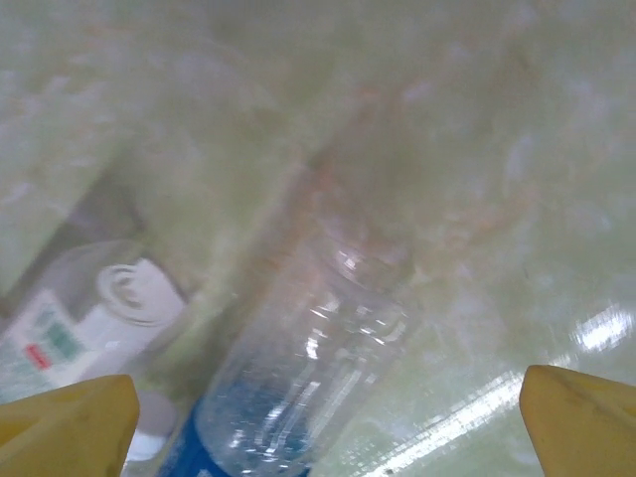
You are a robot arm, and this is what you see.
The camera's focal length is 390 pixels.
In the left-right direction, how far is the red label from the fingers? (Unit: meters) left: 0.126
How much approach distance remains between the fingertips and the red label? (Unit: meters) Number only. 0.061
